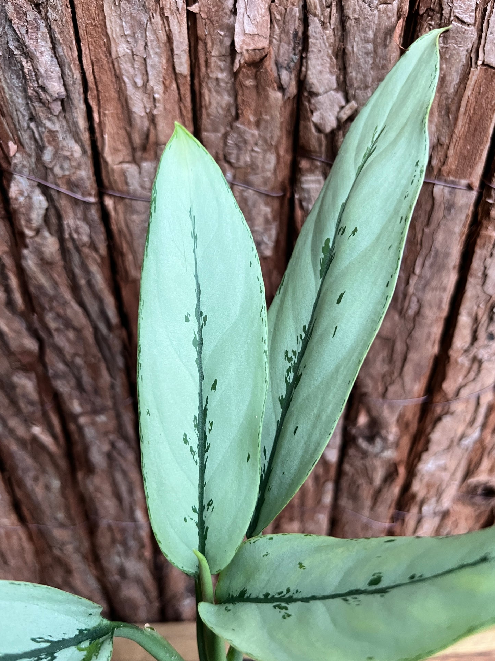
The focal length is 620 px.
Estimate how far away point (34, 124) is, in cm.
22.6
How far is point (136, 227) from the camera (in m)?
0.25
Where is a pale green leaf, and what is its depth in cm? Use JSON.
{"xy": [343, 275], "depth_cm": 17.5}
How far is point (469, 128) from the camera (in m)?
0.23
